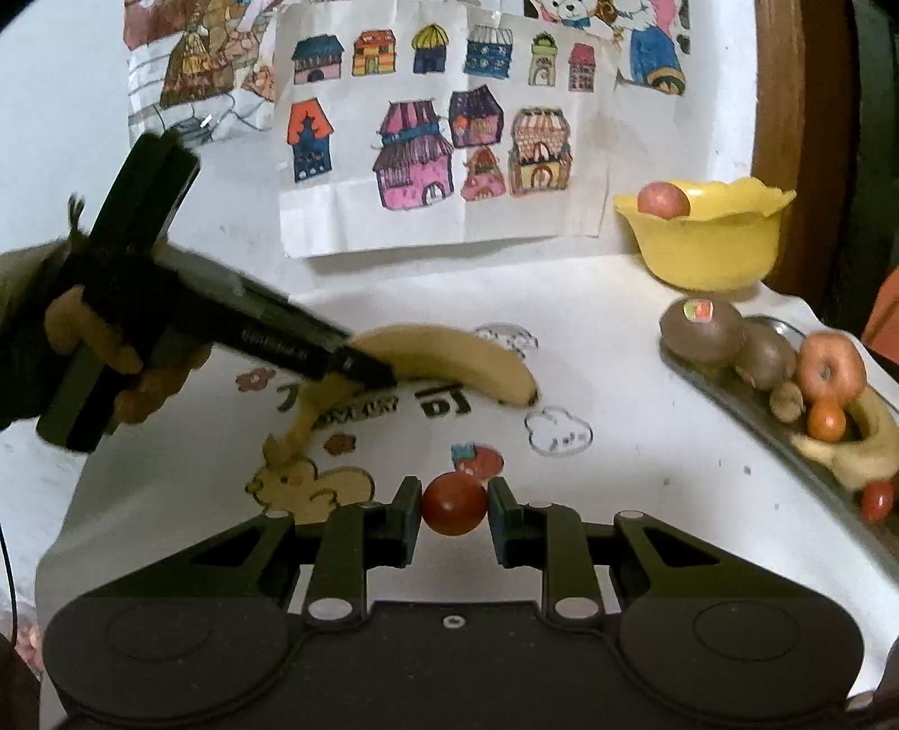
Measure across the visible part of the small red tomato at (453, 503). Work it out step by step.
True size: about 2.1 cm
Edge pixels: (428, 524), (479, 483)
Size in the image = sqrt((479 - 428)^2 + (524 - 483)^2) = 65 px
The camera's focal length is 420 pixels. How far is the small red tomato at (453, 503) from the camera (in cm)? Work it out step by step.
Depth = focal length * true size / size in the image = 420 * 2.1 / 65 = 13.6 cm
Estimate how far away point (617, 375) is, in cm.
28.7
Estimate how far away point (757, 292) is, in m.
0.424
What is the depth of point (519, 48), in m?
0.322
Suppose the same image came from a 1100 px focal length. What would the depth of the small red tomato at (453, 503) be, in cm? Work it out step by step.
Depth = focal length * true size / size in the image = 1100 * 2.1 / 65 = 35.5 cm
